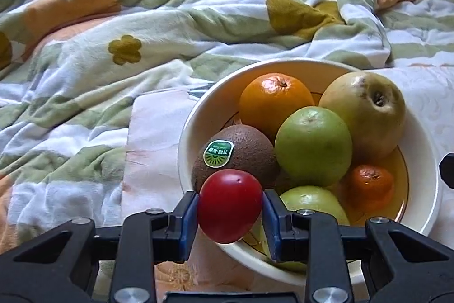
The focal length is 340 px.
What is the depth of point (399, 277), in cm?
6.3
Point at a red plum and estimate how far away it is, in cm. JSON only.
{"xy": [229, 205], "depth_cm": 13.4}
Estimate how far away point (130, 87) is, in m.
0.585
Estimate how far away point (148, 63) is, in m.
0.611
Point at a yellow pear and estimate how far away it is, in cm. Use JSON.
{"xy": [364, 111], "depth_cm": 21.7}
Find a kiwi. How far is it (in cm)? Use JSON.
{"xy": [241, 152], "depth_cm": 20.9}
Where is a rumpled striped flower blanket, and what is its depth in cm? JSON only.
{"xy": [95, 32], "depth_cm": 61.6}
